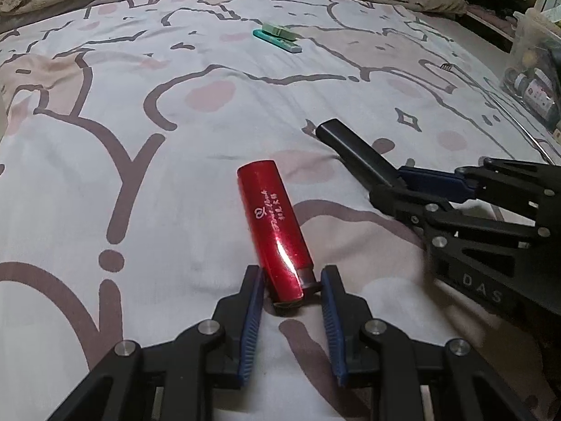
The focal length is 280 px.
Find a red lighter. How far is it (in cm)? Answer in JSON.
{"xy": [281, 246], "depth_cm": 12.1}
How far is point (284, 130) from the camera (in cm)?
19.0
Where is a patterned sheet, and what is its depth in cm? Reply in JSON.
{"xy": [109, 229], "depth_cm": 12.0}
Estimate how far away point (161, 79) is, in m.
0.221
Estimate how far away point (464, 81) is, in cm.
38.5
